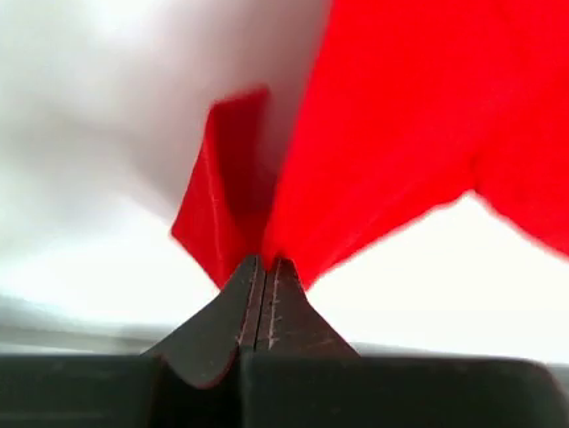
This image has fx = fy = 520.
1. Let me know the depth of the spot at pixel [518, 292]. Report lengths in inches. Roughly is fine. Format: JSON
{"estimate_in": 14}
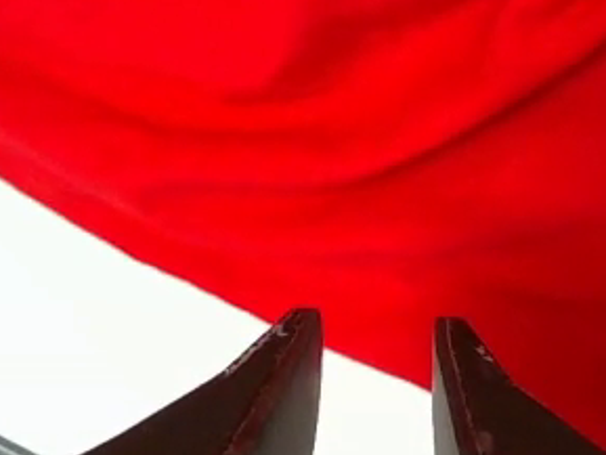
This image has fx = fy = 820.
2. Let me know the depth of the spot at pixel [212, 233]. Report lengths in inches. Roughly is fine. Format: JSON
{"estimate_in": 10}
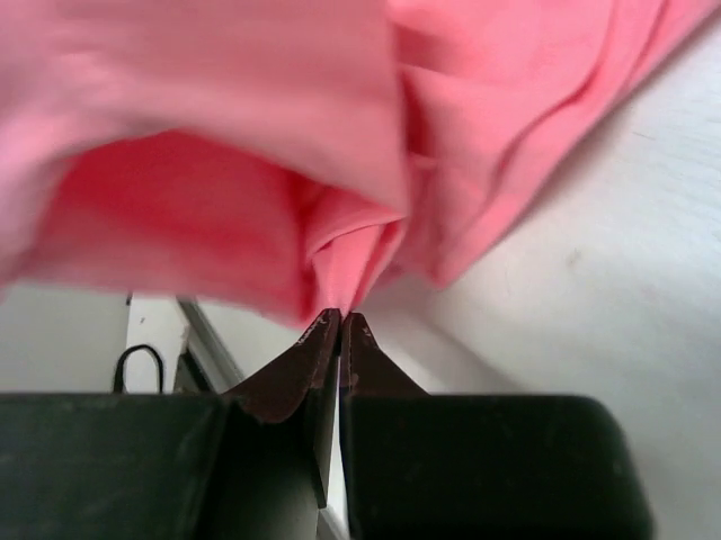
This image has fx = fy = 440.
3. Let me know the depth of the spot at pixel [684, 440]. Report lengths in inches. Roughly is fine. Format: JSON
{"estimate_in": 5}
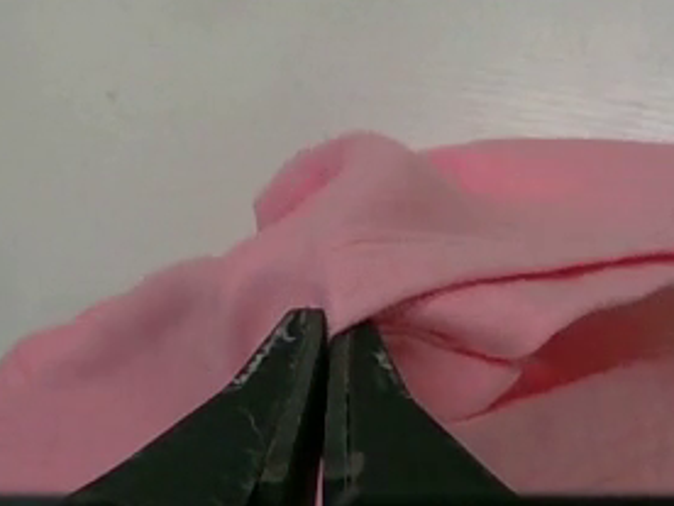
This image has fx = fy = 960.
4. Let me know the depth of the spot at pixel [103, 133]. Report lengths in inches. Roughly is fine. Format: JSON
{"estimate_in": 18}
